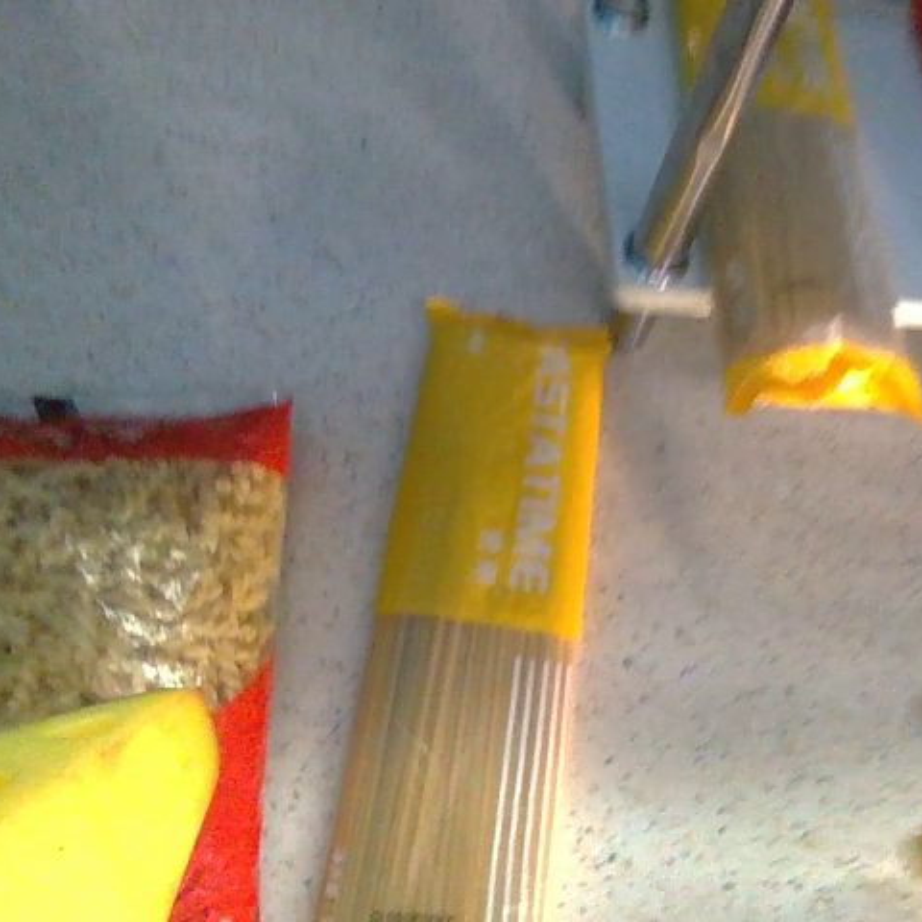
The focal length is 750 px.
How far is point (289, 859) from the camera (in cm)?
26.8
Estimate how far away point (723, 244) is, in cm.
30.6
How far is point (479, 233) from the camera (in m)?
0.396
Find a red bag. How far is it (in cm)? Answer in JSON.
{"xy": [93, 558], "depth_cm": 24.9}
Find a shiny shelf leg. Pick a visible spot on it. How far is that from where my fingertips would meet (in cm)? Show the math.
Where the fingertips would meet: pixel (582, 734), depth ≈ 9.3 cm
Shiny shelf leg: pixel (698, 145), depth ≈ 26.1 cm
Ahead = object depth - fingertip depth = 26.1 - 9.3 = 16.8 cm
Right of the fingertips ≈ 4.3 cm
Down from the fingertips ≈ -14.4 cm
Distance = √(ahead² + right² + down²) = √(16.8² + 4.3² + (-14.4)²) = 22.5 cm
